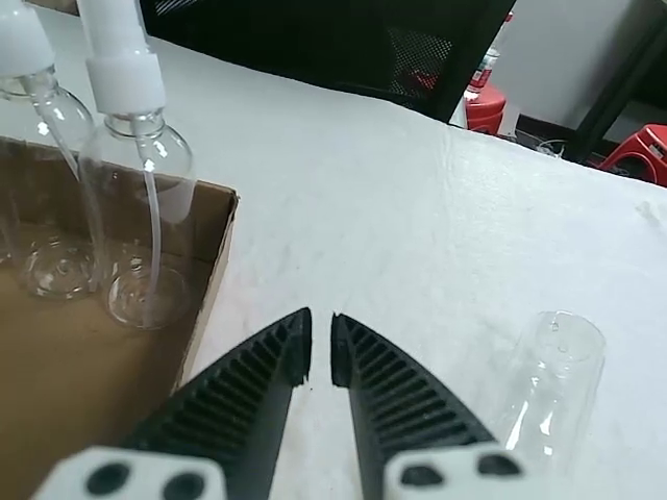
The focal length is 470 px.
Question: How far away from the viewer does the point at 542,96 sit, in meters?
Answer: I'd estimate 2.021m.

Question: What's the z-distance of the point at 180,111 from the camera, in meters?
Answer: About 0.353m from the camera.

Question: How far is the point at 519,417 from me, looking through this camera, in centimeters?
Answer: About 23.7cm.

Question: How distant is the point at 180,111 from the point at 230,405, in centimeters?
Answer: Somewhere around 30.7cm.

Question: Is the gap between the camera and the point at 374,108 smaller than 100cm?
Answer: Yes.

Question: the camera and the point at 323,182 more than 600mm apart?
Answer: No.

